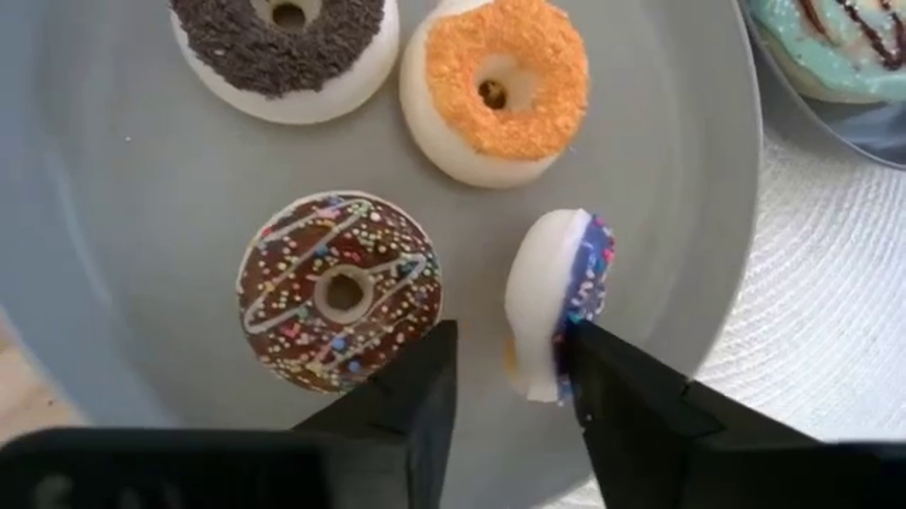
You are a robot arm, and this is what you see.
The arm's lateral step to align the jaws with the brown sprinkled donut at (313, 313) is 4.2 centimeters left.
